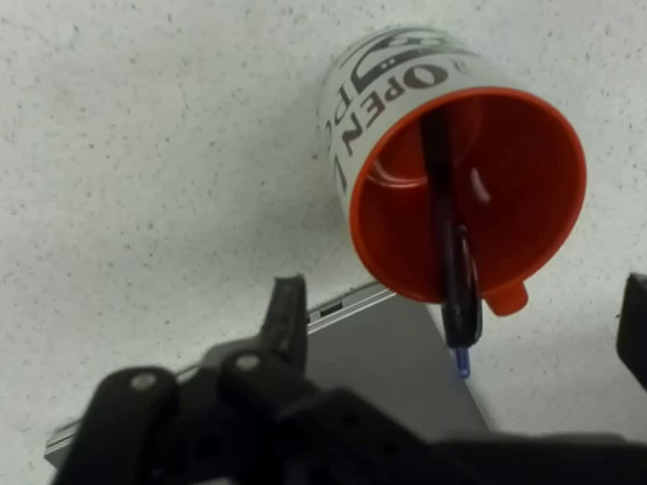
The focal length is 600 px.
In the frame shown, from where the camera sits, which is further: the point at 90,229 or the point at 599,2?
the point at 90,229

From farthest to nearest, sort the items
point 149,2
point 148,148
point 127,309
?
point 127,309 → point 148,148 → point 149,2

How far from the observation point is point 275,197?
30.0 centimetres

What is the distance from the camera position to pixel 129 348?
1.113 ft

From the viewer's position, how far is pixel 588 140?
300mm

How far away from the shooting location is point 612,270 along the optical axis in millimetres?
347

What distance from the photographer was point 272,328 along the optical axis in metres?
0.133

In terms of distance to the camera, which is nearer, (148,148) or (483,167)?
(483,167)

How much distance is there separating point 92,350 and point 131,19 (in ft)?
0.600

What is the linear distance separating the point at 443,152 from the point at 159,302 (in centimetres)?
18.0

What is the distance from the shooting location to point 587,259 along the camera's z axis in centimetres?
34.1

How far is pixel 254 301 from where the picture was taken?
33.2 centimetres

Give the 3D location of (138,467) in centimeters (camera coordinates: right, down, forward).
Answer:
(-2.7, 3.3, 9.0)

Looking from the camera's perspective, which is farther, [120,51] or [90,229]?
[90,229]

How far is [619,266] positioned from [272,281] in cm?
20.4

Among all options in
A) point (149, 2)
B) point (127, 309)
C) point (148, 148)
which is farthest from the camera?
point (127, 309)

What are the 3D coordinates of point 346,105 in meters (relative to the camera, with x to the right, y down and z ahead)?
(0.009, -0.052, 0.225)

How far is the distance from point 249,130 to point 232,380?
0.613 feet

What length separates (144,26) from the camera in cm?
25.2

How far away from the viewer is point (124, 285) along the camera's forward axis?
31.8cm

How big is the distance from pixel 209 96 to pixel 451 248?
0.131 m

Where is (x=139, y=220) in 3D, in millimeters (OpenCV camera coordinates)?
(-91, -11, 298)

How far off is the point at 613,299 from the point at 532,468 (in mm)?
307
